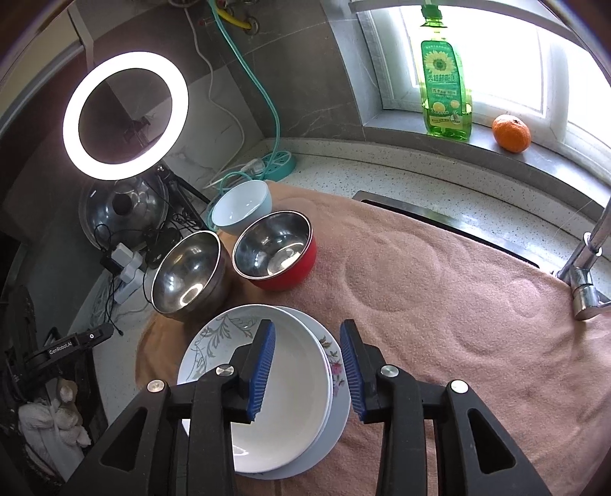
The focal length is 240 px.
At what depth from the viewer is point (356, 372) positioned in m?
0.081

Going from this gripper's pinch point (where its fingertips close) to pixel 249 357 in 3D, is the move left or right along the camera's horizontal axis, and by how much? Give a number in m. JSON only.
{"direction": "left", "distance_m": 0.023}

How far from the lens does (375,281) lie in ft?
0.900

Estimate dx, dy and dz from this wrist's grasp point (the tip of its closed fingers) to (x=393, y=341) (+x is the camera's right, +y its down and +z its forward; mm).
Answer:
(88, 42, 94)

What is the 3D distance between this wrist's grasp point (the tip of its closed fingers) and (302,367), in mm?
115

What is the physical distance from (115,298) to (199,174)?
424 mm

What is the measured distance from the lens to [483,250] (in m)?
0.240

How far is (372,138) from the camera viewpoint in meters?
0.428

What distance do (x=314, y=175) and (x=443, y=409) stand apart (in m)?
0.519

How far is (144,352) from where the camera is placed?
0.341m

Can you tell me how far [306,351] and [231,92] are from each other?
2.189 feet

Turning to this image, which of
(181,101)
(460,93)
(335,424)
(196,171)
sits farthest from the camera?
(196,171)

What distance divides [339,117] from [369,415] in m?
0.523

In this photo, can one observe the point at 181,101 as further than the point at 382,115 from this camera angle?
No

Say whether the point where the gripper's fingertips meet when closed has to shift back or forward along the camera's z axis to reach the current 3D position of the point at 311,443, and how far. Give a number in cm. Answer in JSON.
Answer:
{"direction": "forward", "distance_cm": 2.3}

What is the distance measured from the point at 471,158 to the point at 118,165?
651mm

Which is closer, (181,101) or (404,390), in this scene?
(404,390)

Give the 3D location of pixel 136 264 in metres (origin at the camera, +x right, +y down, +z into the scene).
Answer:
(-0.455, -0.001, 0.514)

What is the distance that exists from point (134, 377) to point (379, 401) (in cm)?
51.3

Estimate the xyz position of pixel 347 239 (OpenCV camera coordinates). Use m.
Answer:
(0.057, -0.037, 0.324)

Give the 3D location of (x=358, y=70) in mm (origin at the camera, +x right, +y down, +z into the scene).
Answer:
(100, -382, 338)

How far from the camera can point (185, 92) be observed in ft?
1.003

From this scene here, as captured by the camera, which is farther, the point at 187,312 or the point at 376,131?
the point at 376,131

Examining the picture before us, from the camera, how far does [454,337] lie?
0.202 meters

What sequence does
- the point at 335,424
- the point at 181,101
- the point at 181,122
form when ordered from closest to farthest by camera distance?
1. the point at 335,424
2. the point at 181,101
3. the point at 181,122

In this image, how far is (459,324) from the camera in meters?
0.207

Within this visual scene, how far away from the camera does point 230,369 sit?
76mm
